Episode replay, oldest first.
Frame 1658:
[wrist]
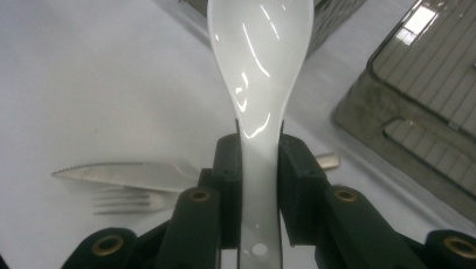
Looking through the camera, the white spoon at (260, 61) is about 0.085 metres away.
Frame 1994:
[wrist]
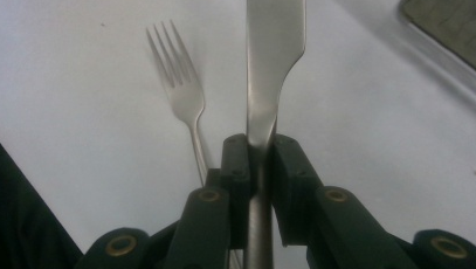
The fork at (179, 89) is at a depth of 0.178 metres.
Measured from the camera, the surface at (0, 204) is 0.183 metres away.
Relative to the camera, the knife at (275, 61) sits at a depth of 0.084 metres.
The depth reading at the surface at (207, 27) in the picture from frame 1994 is 0.181 metres.
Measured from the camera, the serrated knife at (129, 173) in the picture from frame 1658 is 0.194 metres away.
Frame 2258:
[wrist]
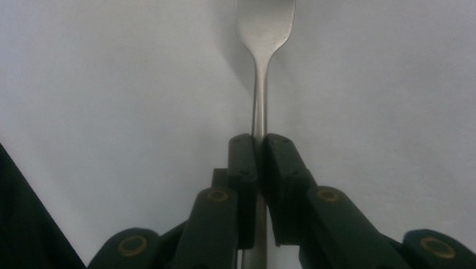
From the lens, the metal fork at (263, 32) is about 0.083 metres away.
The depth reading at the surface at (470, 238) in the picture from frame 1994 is 0.152 metres.
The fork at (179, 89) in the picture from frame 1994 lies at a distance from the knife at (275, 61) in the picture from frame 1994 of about 0.107 metres.
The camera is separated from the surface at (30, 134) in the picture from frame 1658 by 0.224 metres.
